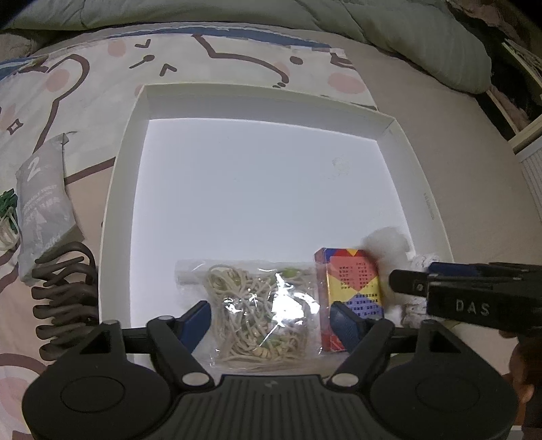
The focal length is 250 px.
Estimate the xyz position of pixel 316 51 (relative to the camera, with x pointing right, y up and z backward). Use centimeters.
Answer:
(8.5, 36.5, -36.1)

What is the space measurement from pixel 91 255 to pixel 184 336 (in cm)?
11.1

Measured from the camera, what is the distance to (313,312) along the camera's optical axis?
195mm

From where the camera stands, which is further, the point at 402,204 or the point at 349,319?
the point at 402,204

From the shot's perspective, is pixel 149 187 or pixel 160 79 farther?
pixel 160 79

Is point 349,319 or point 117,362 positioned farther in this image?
point 349,319

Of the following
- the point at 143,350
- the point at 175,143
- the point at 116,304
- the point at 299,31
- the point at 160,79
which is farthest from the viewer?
the point at 299,31

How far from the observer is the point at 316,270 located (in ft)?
0.682

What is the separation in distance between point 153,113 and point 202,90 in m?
0.062

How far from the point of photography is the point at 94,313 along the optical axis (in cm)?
13.4

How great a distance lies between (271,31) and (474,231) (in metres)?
0.564

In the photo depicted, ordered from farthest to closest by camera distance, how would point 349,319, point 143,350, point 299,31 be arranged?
point 299,31, point 349,319, point 143,350

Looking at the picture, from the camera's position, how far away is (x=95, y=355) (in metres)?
0.062

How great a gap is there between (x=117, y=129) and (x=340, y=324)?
294 millimetres

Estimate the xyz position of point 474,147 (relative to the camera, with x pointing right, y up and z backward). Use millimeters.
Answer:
(571, 282, -495)

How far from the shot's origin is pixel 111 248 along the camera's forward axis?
0.157 meters

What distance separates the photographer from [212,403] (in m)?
0.051

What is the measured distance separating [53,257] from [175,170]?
14.3cm

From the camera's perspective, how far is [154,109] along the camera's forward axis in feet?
0.751

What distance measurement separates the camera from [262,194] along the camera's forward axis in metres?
0.245

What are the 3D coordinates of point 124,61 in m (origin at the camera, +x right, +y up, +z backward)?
(-0.211, 0.271, -0.245)

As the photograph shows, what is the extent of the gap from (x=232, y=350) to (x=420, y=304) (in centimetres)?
18.3

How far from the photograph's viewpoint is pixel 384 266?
0.702 ft
